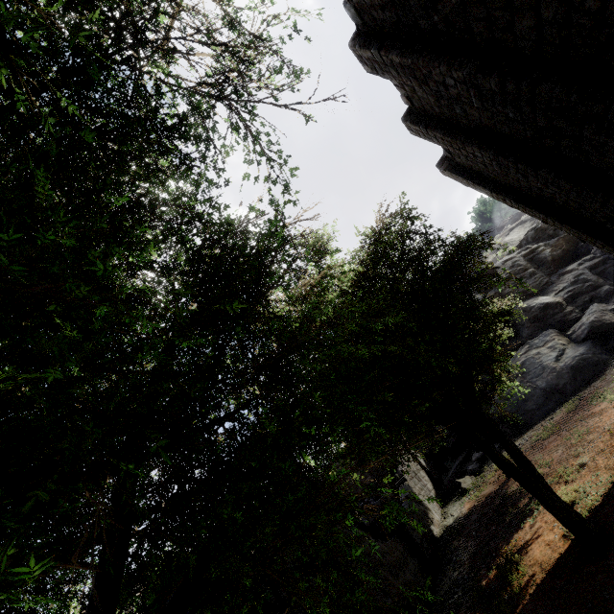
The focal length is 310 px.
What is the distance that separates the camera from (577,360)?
58.3ft

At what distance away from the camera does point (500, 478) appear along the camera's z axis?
1584 centimetres

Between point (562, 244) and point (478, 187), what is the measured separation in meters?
15.9

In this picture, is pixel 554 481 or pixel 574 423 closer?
pixel 554 481

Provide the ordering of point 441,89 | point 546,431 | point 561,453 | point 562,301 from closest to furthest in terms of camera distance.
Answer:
point 441,89
point 561,453
point 546,431
point 562,301

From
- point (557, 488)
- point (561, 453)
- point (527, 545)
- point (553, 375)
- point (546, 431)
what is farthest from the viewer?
point (553, 375)

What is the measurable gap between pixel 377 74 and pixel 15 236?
448 inches

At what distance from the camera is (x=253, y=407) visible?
3100mm

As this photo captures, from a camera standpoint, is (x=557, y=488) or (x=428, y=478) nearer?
(x=557, y=488)

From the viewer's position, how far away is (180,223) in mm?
3006

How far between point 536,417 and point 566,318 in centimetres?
723

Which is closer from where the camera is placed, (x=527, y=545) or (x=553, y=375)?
(x=527, y=545)

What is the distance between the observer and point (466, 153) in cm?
1164

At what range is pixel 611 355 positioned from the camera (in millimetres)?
17141

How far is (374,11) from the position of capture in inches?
298

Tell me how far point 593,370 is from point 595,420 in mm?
6093

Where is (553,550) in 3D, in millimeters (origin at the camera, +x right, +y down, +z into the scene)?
(6863, 6783, 8562)

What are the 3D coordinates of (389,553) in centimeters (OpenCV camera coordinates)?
(324, 971, 1212)

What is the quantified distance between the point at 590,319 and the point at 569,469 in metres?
11.6

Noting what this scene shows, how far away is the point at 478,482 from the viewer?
17859 mm

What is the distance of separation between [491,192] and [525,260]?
48.3 feet

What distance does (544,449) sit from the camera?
14445mm

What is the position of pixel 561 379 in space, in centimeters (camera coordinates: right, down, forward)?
(1506, 428, 1816)
